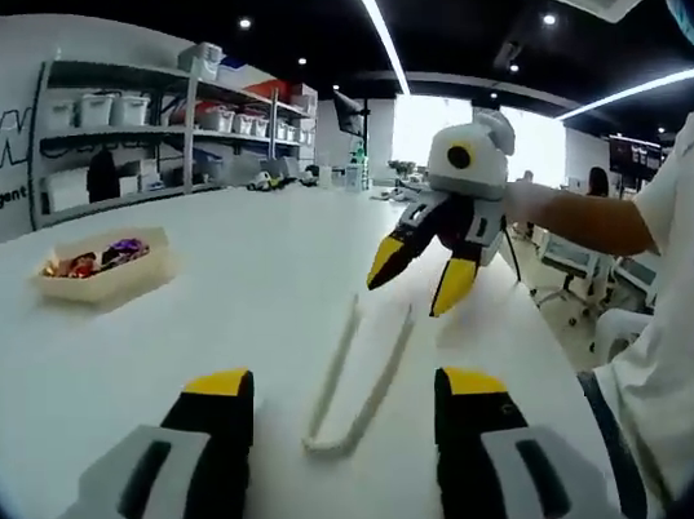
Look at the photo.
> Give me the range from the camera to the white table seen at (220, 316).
200 mm.
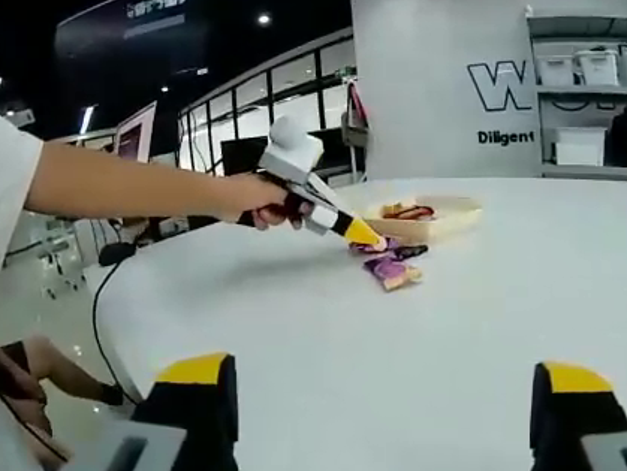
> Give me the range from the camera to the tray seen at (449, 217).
411 mm.
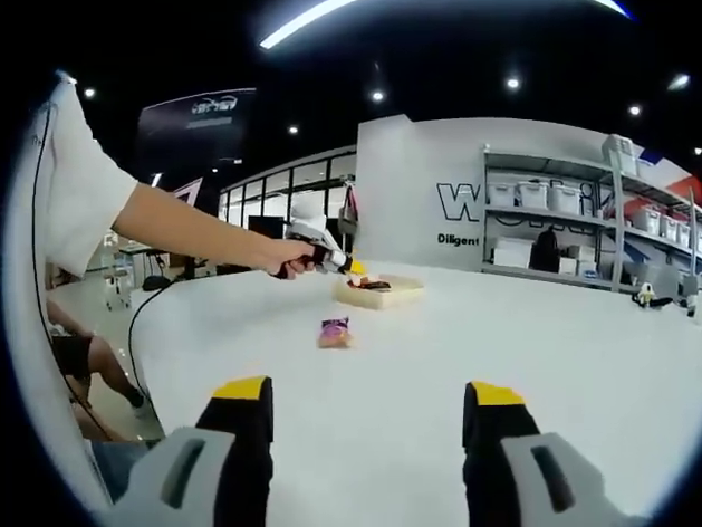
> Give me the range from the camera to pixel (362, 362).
240 mm.
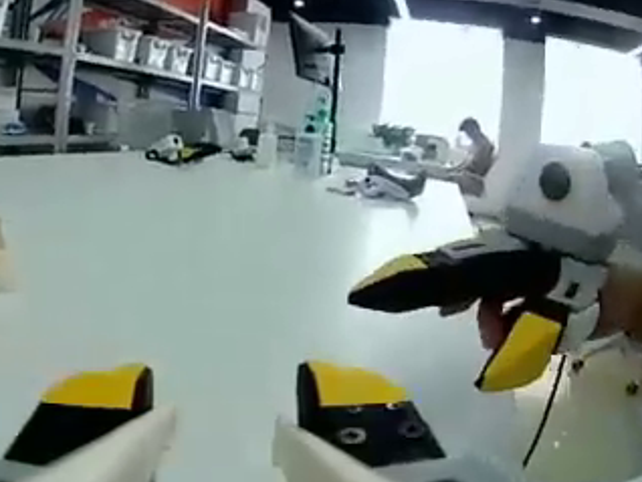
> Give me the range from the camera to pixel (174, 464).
168 mm.
